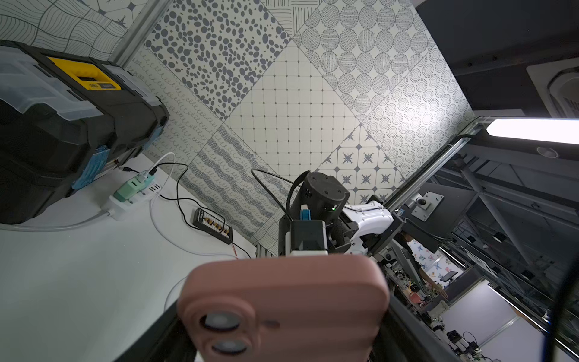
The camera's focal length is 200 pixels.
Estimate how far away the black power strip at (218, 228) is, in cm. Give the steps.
Real size ≈ 13.6 cm
Endpoints: (194, 214), (232, 236)
Size in the image = √((232 − 194)² + (236 − 214)²) = 44 px
Distance = focal length × real size ÷ size in the image = 200 × 13.6 ÷ 44 = 61.8 cm
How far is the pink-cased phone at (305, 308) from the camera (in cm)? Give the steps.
Real size ≈ 7.1 cm
Endpoints: (177, 308), (386, 308)
Size in the image = 386 − 177 = 209 px
Distance = focal length × real size ÷ size in the image = 200 × 7.1 ÷ 209 = 6.8 cm
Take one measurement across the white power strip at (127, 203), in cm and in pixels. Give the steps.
Real size ≈ 12.7 cm
Endpoints: (106, 210), (156, 195)
Size in the image = √((156 − 106)² + (210 − 195)²) = 52 px
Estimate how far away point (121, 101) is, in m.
0.416
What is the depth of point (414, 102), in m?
0.712
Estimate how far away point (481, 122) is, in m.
0.720
